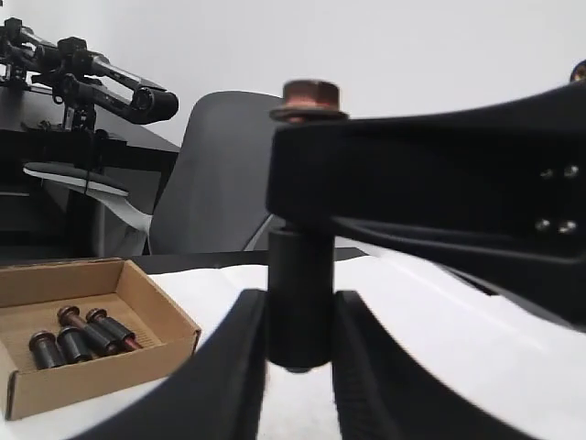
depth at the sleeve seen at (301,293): 10.9 cm.
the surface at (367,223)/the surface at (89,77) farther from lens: The surface at (89,77).
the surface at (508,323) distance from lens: 73.6 cm.
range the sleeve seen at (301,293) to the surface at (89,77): 129.3 cm.
